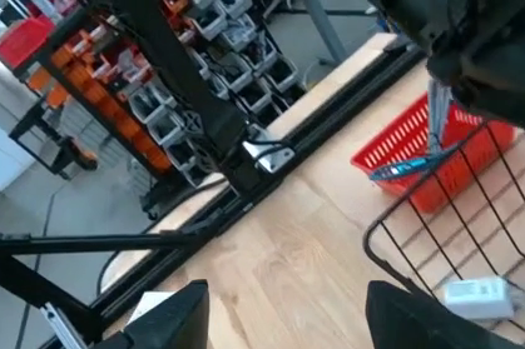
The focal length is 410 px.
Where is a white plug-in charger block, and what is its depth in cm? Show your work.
Pixel: (485, 299)
Endpoints: (486, 278), (486, 319)
Apparent span = 319 - 278 = 41 px
True span ~ 3.3 cm
Depth = focal length * true span / apparent span = 410 * 3.3 / 41 = 33.0 cm
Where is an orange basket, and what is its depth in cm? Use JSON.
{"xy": [399, 144], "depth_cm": 50.2}
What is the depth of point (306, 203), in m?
0.588
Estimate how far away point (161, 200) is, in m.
2.813
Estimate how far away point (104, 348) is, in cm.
6.8
